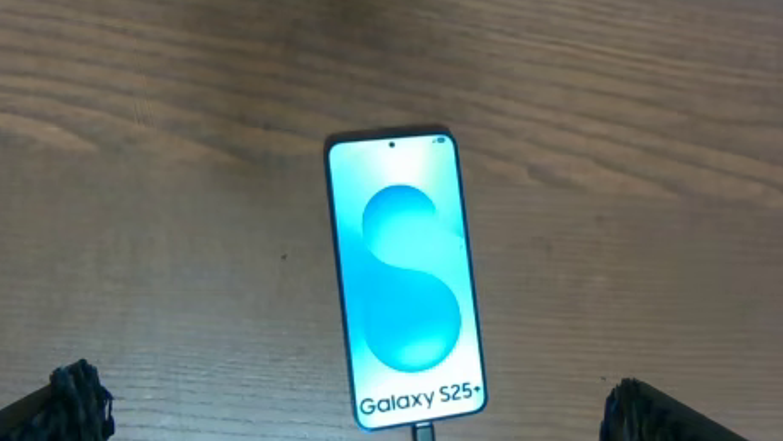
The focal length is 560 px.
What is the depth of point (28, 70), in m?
0.286
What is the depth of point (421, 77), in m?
0.323
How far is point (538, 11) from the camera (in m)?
0.339
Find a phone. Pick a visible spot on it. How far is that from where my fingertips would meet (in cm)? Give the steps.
Where the fingertips would meet: pixel (349, 412), depth ≈ 9.5 cm
Phone: pixel (416, 372), depth ≈ 30.1 cm
Ahead = object depth - fingertip depth = 30.1 - 9.5 = 20.6 cm
Right of the fingertips ≈ 3.4 cm
Down from the fingertips ≈ 5.1 cm
Distance = sqrt(ahead^2 + right^2 + down^2) = sqrt(20.6^2 + 3.4^2 + 5.1^2) = 21.5 cm
